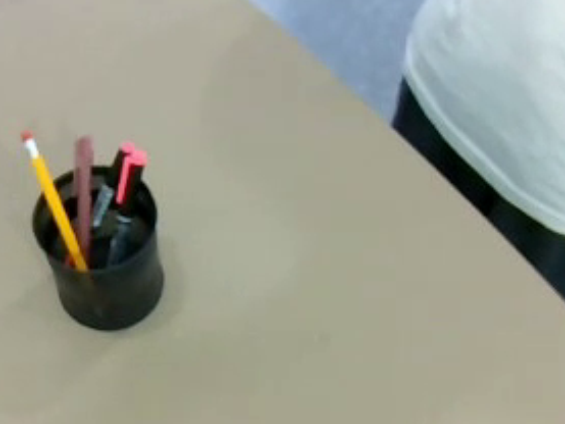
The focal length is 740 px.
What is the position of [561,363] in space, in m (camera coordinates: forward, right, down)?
(0.559, 0.227, 0.115)

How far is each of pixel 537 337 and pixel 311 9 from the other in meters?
1.710

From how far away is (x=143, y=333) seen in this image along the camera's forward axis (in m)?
0.537

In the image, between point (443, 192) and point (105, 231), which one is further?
point (443, 192)

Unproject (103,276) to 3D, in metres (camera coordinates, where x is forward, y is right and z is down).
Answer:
(0.468, -0.116, 0.040)

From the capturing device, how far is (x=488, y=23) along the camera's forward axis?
686 millimetres

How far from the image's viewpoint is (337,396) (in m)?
0.527

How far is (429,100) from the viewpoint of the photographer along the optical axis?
818mm

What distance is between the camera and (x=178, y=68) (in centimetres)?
67.7

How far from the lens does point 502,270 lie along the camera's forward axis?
0.598 metres

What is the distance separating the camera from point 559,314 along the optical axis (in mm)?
582

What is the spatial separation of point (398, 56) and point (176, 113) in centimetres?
151.6

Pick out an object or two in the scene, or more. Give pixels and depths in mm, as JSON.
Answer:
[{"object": "holder", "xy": [100, 259], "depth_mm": 508}]

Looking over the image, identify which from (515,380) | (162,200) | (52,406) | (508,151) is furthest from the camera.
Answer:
(508,151)

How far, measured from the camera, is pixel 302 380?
1.743 ft

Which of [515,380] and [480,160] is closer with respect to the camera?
[515,380]

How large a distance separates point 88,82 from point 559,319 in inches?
18.13

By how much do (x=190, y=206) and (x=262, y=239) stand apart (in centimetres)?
6.4
